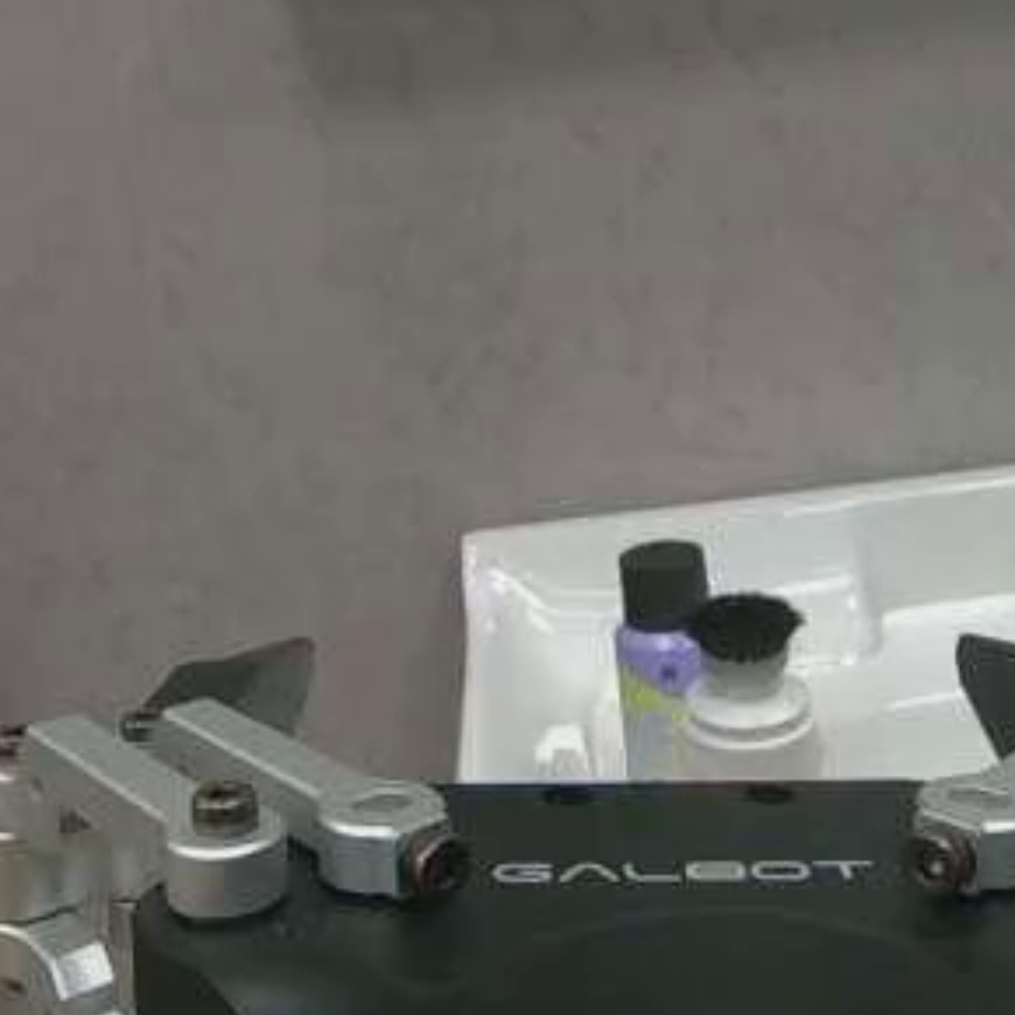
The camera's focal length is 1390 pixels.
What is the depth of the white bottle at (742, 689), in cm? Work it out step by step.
Real size ~ 3.4 cm
Edge pixels: (691, 689), (806, 689)
Size in the image = 806 - 691 = 115 px
Depth = focal length * real size / size in the image = 1390 * 3.4 / 115 = 41.1 cm
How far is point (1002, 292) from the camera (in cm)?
75.8
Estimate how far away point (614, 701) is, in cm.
69.5
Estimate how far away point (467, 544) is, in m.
0.746
